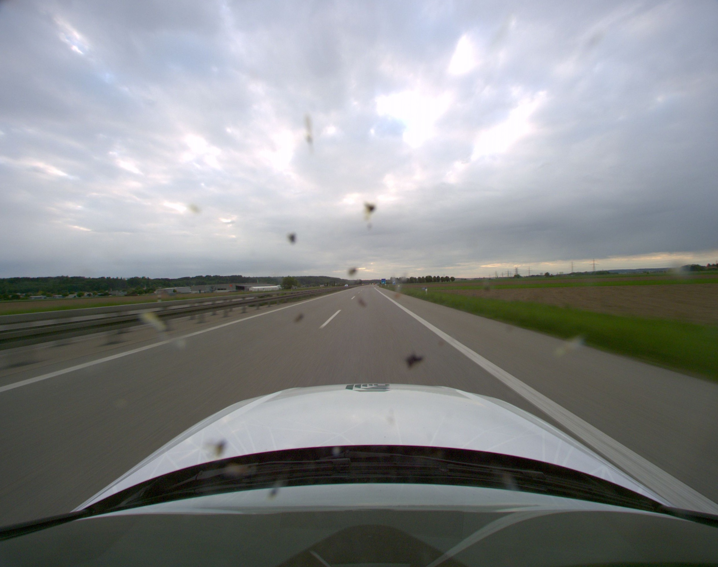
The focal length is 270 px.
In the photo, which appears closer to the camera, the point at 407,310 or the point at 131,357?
the point at 131,357

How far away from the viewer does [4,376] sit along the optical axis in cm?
452

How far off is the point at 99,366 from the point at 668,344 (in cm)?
1085

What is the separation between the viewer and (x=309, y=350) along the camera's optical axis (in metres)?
6.04

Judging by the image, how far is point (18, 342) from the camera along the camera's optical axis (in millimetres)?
5286

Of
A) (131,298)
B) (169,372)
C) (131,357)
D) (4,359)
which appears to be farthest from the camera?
(131,298)

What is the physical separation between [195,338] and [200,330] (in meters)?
1.44

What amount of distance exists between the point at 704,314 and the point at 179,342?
89.1 ft

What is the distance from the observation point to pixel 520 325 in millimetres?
9187

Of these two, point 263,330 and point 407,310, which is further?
point 407,310

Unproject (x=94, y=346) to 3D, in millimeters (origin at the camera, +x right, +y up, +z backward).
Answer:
(-7091, -1684, -7077)

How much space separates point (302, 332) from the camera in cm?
832

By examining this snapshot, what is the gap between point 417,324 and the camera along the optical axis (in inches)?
383

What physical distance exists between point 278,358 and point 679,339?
300 inches

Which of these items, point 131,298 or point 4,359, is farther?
point 131,298

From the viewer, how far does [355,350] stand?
19.9 feet

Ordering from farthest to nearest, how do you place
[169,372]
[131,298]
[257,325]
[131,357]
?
[131,298] > [257,325] > [131,357] > [169,372]

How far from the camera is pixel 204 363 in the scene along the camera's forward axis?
520 centimetres

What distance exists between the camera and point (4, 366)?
5.41 meters

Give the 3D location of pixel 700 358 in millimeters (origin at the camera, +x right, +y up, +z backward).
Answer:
(5805, -1298, -4629)

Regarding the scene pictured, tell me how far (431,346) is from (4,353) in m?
11.4

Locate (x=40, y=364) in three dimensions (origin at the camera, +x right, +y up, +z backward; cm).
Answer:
(-623, -157, -518)

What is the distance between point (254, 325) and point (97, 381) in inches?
227
